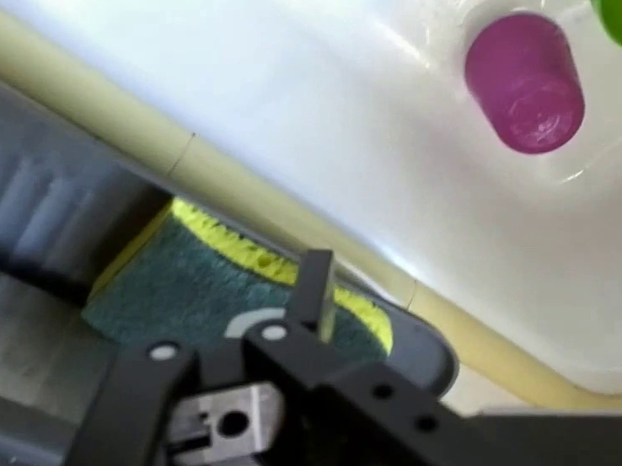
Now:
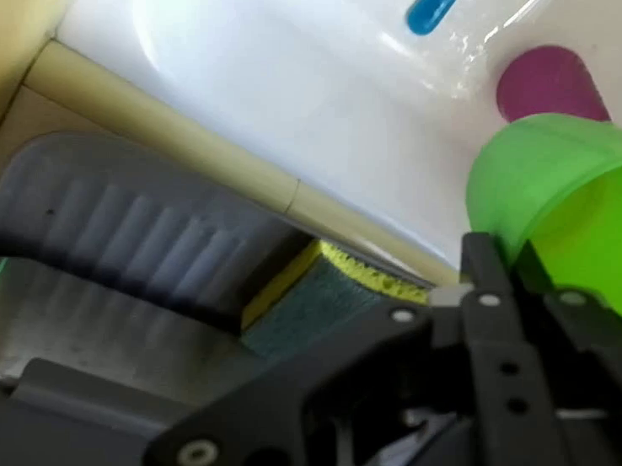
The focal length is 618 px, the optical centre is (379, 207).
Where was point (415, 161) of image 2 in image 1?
[356, 131]
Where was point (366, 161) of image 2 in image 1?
[287, 122]
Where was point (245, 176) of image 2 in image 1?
[124, 123]
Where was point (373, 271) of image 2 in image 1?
[249, 245]
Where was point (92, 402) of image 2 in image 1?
out of view
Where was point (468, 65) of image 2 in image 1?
[433, 30]
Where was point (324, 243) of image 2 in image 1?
[181, 202]
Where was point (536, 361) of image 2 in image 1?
on the gripper
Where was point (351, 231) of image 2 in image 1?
[256, 200]
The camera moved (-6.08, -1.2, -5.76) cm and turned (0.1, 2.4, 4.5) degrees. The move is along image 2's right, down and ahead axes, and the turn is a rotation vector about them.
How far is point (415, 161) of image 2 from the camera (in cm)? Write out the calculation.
Same point in image 1: (356, 131)
Lens distortion: small
With the camera's turn undone = (356, 131) rotated by (-0.1, -2.4, -4.5) degrees = (324, 135)
Shift in x = 324 − 415 = -91 px
Pixels from centre = 324 − 379 = -55 px
Depth = (focal length × move right − pixels from centre × move ahead) / shift = (618 × (-6.08) − (-55) × (-5.76)) / (-91) = (-3757.44 − 316.8) / (-91) = -4074.24 / (-91) = 44.8 cm
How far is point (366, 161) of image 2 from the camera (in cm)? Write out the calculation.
Same point in image 1: (287, 122)
Lens distortion: small
With the camera's turn undone = (287, 122) rotated by (-0.1, -2.4, -4.5) degrees = (254, 131)
Shift in x = 254 − 366 = -112 px
Pixels from centre = 254 − 379 = -125 px
Depth = (focal length × move right − pixels from centre × move ahead) / shift = (618 × (-6.08) − (-125) × (-5.76)) / (-112) = (-3757.44 − 720) / (-112) = -4477.44 / (-112) = 40.0 cm
